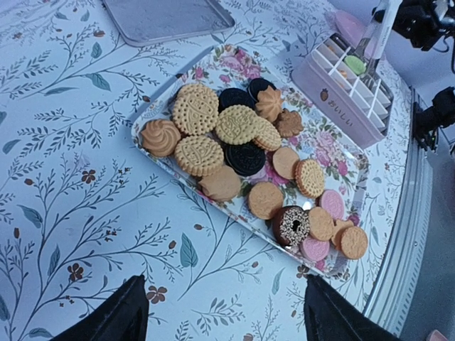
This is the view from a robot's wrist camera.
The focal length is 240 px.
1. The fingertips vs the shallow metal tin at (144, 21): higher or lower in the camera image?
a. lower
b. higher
a
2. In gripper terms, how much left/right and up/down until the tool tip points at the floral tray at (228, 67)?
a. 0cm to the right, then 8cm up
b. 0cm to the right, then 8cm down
a
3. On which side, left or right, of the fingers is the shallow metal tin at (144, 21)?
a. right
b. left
b
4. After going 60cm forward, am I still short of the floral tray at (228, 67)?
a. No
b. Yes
a
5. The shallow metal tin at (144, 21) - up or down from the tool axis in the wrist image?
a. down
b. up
b
